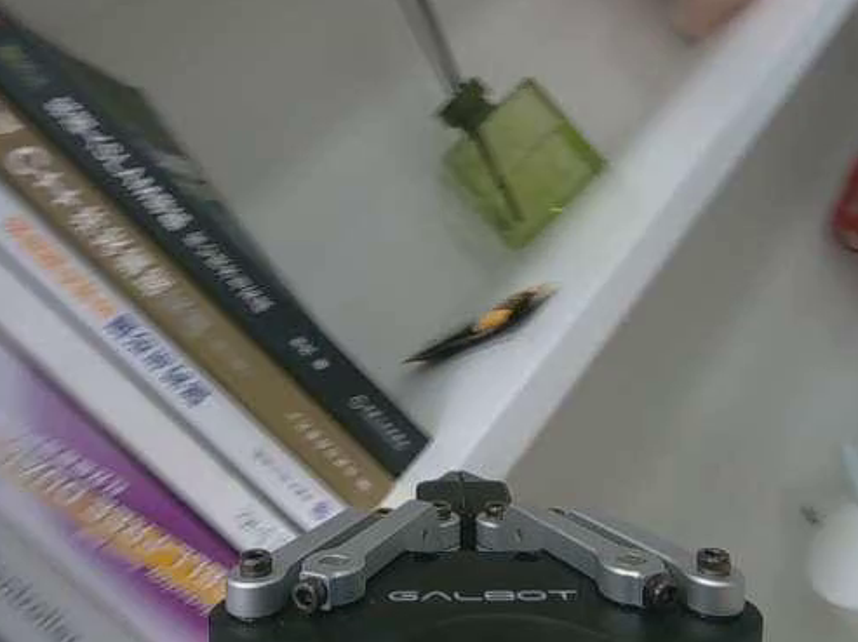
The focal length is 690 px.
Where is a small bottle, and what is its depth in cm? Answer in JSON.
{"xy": [521, 160], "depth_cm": 50.0}
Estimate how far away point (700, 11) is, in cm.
62.0
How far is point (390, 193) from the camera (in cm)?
51.5
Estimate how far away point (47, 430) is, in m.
0.243
